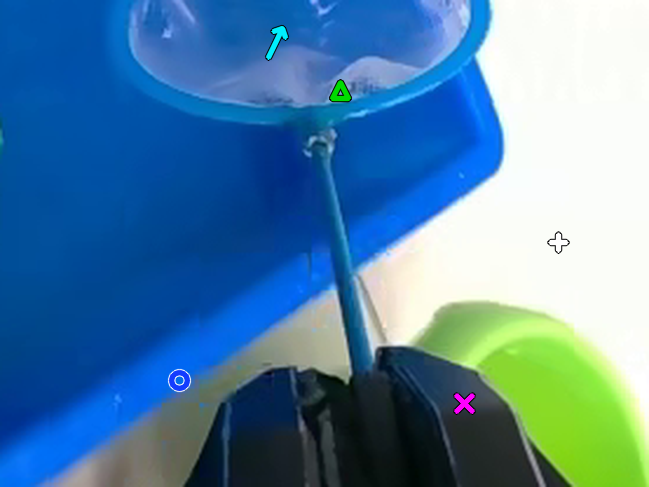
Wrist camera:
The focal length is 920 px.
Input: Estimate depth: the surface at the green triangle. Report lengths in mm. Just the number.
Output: 201
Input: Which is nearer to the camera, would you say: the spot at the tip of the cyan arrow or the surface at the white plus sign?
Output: spot at the tip of the cyan arrow
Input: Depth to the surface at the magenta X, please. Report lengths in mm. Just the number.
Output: 74
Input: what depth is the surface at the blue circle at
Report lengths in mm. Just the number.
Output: 190
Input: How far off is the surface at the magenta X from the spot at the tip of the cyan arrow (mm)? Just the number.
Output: 149
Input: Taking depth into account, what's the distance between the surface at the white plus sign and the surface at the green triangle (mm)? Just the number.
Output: 241
